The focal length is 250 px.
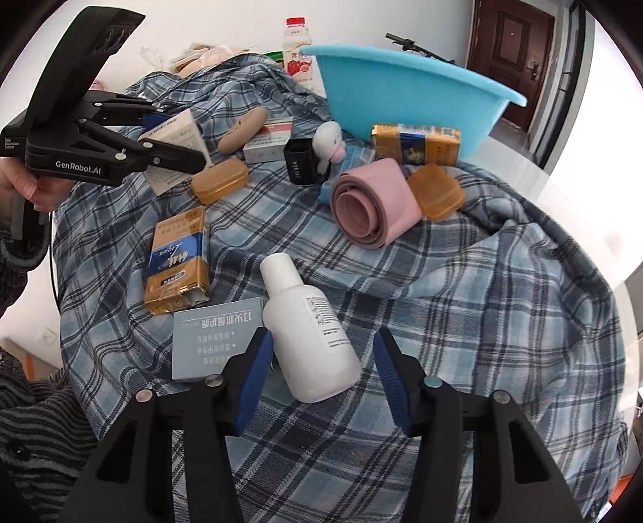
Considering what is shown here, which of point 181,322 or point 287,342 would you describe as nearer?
point 287,342

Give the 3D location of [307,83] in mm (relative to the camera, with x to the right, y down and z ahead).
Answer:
(-29, -417, 439)

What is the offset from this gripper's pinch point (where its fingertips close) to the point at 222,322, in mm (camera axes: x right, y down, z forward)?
(-60, -5, 10)

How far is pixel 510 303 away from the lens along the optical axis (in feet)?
0.47

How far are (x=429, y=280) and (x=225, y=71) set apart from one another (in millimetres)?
496

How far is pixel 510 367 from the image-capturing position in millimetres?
125

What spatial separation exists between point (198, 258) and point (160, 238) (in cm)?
5.6

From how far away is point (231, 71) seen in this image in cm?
33.8

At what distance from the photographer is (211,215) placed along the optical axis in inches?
8.53

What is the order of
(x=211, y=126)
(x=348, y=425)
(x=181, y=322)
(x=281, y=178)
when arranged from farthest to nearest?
1. (x=211, y=126)
2. (x=281, y=178)
3. (x=181, y=322)
4. (x=348, y=425)

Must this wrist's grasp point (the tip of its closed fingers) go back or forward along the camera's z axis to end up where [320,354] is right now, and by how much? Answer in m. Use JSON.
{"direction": "back", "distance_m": 0.019}

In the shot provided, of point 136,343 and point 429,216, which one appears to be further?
point 429,216

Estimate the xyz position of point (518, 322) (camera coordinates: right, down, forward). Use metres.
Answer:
(0.146, 0.039, 0.136)

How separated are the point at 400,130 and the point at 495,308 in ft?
0.57

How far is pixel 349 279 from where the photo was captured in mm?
157

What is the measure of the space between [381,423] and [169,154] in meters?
0.21

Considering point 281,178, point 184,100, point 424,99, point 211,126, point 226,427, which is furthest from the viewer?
point 184,100

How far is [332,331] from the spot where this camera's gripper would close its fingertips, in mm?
13

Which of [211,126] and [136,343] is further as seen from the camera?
[211,126]

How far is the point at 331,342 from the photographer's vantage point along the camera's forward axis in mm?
114

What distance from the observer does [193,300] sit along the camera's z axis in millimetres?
160

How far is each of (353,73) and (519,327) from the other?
0.865ft

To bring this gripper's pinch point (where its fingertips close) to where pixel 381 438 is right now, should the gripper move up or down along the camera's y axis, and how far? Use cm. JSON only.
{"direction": "down", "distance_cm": 5.7}

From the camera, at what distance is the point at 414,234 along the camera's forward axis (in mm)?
199

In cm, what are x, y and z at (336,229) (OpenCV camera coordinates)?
(1.3, -3.3, 20.3)

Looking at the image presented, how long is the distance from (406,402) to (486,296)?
126mm

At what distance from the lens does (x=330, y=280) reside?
0.519 feet
